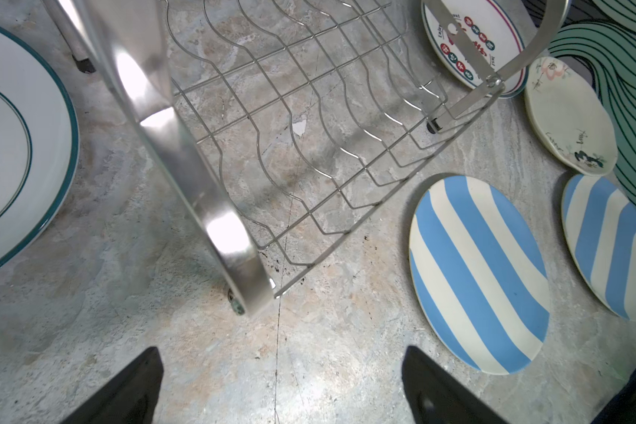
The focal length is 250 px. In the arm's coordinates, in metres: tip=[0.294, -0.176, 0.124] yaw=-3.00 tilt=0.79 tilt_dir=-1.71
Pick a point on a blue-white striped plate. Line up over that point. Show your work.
Blue-white striped plate: pixel (478, 273)
Going straight down, the gripper lands at: (241, 322)
Gap right in the image ~ 0.272 m
Gap up in the image ~ 0.039 m
Image right, in the arm's axes = (cos(yaw), sin(yaw)) = (cos(-3.00), sin(-3.00)) = (-0.990, -0.141)
Image up, in the arm's axes = (-sin(yaw), cos(yaw)) = (0.141, -0.990)
Move = gap right * image right + gap up * image up = 0.272 * (-0.990, -0.141) + 0.039 * (0.141, -0.990) = (-0.264, -0.077) m
Goal = tip + move = (0.294, -0.176) + (-0.264, -0.077) = (0.030, -0.253) m
Length of the move = sqrt((-0.264)**2 + (-0.077)**2) = 0.275 m
Lined up before the move (within 0.02 m)? 0.275 >= 0.02, so no
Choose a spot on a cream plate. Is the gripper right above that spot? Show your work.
Cream plate: pixel (3, 121)
Going straight down, the gripper lands at: (241, 322)
Gap right in the image ~ -0.181 m
Gap up in the image ~ 0.136 m
Image right, in the arm's axes = (cos(yaw), sin(yaw)) = (cos(-3.00), sin(-3.00)) = (-0.990, -0.141)
Image up, in the arm's axes = (-sin(yaw), cos(yaw)) = (0.141, -0.990)
Move = gap right * image right + gap up * image up = -0.181 * (-0.990, -0.141) + 0.136 * (0.141, -0.990) = (0.198, -0.109) m
Goal = tip + move = (0.294, -0.176) + (0.198, -0.109) = (0.492, -0.285) m
Length of the move = sqrt(0.198**2 + (-0.109)**2) = 0.226 m
Lined up (within 0.02 m)? 0.226 >= 0.02, so no
